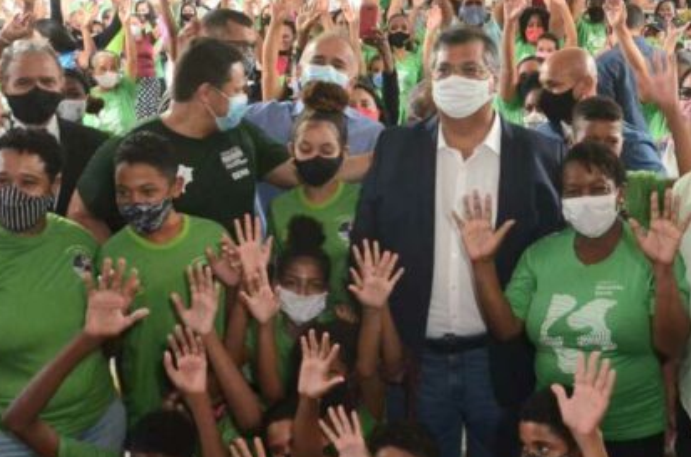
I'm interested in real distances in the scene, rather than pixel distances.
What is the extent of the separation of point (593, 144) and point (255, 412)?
1.35 meters

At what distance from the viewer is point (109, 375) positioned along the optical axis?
3307mm

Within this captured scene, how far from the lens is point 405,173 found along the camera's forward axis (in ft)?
11.3

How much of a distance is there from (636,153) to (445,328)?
1.41m

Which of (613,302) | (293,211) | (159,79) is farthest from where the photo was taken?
(159,79)

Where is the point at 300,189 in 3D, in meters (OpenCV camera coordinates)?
(-0.16, -0.14, 3.81)

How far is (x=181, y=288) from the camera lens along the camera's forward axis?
328 cm

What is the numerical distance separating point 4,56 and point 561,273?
246cm

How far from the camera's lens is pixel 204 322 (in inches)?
124

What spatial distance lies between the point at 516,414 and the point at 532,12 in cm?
455

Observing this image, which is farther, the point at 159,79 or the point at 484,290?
the point at 159,79

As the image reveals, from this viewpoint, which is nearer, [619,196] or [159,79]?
[619,196]

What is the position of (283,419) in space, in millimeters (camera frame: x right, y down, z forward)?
(-194, 604, 3285)

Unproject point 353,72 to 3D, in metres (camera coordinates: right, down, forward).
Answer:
(0.04, -0.77, 5.10)

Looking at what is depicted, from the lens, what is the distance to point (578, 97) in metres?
4.48

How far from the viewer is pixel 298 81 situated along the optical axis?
19.0ft

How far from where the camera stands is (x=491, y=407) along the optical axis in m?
3.40

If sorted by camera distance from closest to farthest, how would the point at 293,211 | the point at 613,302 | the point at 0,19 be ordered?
the point at 613,302
the point at 293,211
the point at 0,19

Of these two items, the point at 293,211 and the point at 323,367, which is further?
the point at 293,211

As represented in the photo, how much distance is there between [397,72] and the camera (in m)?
7.43

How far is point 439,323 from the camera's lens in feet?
11.2

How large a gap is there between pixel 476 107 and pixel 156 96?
4084 millimetres

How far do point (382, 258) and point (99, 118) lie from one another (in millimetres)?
4312
